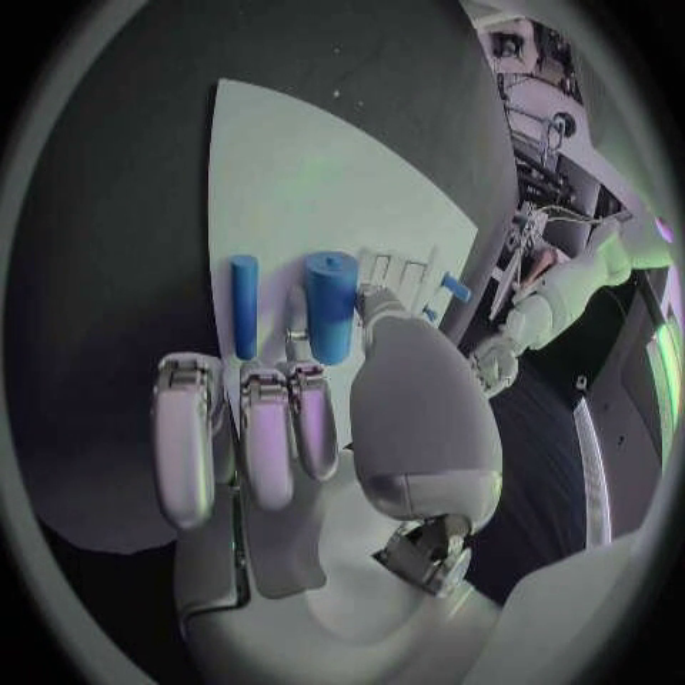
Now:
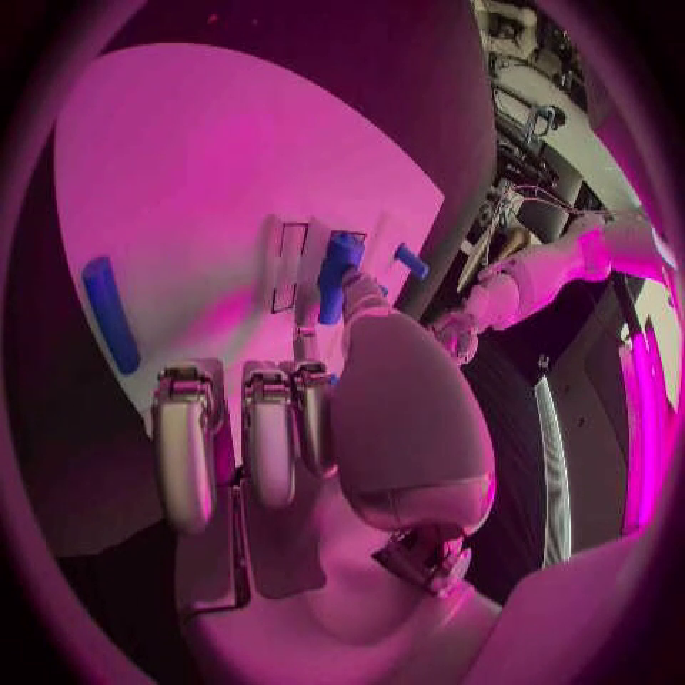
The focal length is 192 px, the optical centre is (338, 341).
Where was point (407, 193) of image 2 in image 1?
[450, 229]
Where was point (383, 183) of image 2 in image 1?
[433, 223]
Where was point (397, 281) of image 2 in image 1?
[443, 305]
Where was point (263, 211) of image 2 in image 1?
[360, 244]
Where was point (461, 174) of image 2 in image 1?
[489, 206]
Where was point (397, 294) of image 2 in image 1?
[442, 317]
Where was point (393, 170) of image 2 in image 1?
[440, 212]
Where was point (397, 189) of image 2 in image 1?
[443, 227]
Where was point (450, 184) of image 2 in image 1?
[481, 216]
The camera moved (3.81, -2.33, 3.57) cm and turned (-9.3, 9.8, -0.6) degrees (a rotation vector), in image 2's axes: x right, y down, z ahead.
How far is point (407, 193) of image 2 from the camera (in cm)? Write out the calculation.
Match in image 1: (450, 229)
Lens distortion: too large to triangulate
Estimated depth ≈ 18.3 cm
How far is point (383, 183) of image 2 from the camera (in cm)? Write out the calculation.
Match in image 1: (433, 223)
Lens distortion: too large to triangulate
Estimated depth ≈ 15.0 cm
